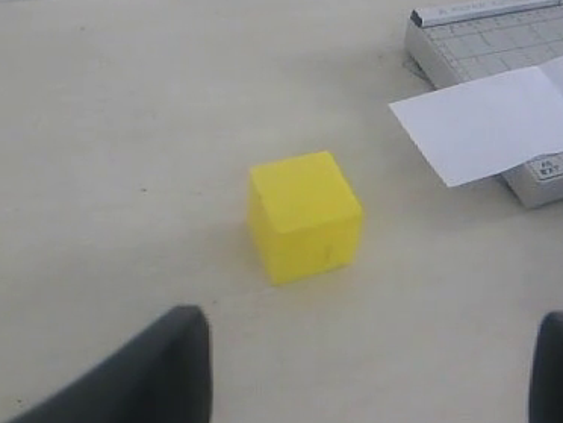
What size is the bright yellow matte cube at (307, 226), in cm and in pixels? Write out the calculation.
Physical span ≈ 8.3 cm
Edge pixels: (289, 160), (321, 272)
Apparent span = √((321 − 289)² + (272 − 160)²) = 116 px
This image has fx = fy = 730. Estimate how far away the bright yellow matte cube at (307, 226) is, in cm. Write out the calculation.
Depth = focal length × physical span ÷ apparent span = 730 × 8.3 ÷ 116 = 52.2 cm
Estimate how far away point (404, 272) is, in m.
0.535
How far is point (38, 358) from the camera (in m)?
0.451
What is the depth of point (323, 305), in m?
0.506
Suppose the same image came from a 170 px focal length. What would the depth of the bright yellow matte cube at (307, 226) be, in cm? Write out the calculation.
Depth = focal length × physical span ÷ apparent span = 170 × 8.3 ÷ 116 = 12.2 cm
